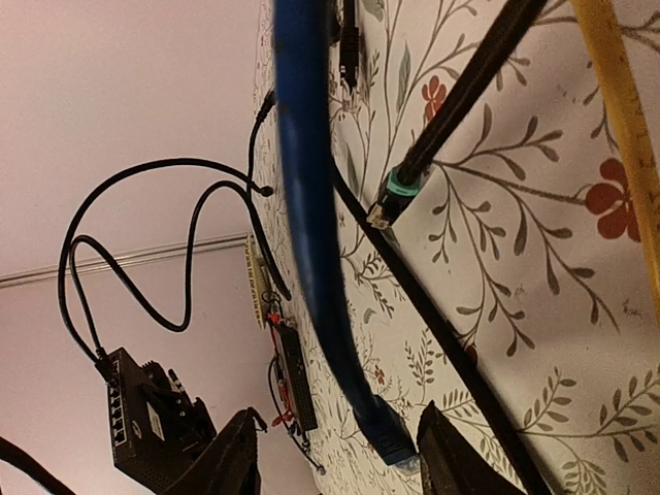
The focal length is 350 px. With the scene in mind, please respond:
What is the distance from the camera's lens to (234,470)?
0.07 metres

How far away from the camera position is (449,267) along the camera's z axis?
4.89 inches

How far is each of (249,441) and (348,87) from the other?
0.571 feet

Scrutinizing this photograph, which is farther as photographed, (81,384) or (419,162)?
(81,384)

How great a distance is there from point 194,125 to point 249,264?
385mm

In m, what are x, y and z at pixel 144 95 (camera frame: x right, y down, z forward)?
(-0.298, -0.240, 0.472)

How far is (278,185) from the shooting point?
0.43 metres

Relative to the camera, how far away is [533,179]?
0.08 m

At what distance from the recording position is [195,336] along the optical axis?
2.844 feet

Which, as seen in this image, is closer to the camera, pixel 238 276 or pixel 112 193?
pixel 112 193

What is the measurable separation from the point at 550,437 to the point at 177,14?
0.54m

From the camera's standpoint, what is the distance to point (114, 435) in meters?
0.23

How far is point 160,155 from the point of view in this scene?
610 mm

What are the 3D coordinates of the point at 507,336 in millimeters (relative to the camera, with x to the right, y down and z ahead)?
(55, 28, 98)

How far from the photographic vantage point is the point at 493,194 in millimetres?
95

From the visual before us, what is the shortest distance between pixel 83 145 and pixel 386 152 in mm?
609

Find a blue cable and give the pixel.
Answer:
(304, 186)

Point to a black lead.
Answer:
(166, 161)

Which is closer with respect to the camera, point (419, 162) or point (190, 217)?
point (419, 162)
